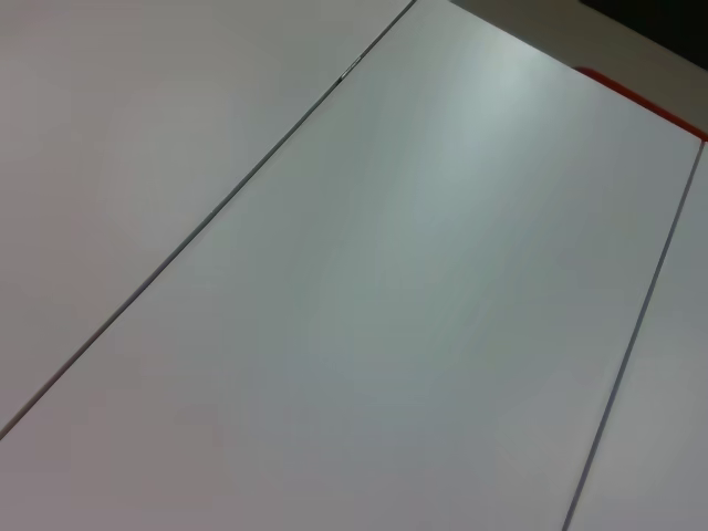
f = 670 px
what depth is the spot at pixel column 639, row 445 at 56.6 cm
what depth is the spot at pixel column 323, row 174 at 65.5 cm
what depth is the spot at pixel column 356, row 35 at 76.8 cm
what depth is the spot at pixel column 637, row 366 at 60.7 cm
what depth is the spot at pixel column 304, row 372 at 54.5 cm
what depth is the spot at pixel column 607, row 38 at 200.1 cm
